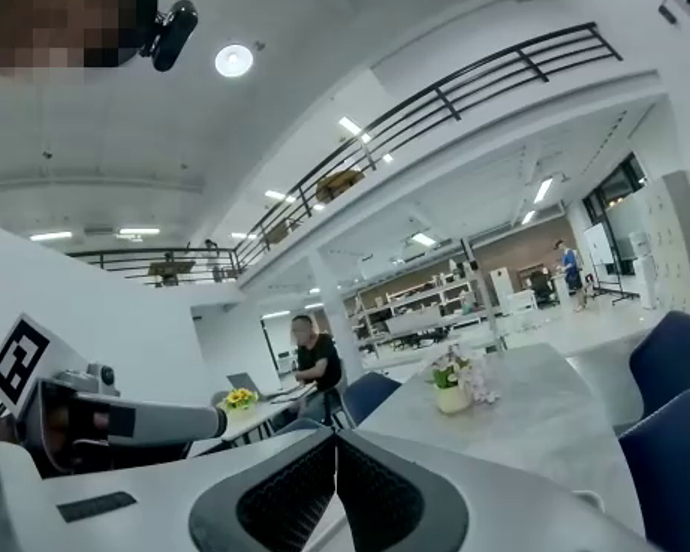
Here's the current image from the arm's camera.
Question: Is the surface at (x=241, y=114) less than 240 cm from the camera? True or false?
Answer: false

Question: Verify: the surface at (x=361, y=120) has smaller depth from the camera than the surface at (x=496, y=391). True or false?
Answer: false

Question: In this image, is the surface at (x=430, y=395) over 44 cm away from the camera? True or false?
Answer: true

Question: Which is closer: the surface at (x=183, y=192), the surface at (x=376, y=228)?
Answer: The surface at (x=376, y=228), it seems.

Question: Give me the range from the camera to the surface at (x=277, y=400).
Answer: Its depth is about 126 cm.

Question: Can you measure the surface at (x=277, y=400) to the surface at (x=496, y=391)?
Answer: I'd say 122 cm.

